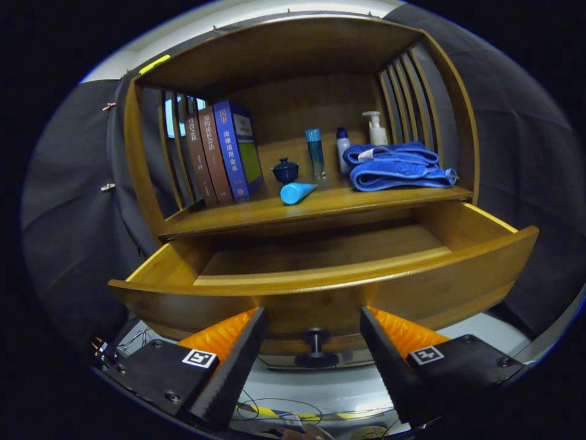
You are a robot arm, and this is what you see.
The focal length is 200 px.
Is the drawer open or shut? Open
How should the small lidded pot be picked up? Grip it gently around its body rather than by the lid, which may come off.
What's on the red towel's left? The towel is blue, not red, and a light blue tube lies to its left.
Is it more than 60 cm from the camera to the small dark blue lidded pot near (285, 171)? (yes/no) no
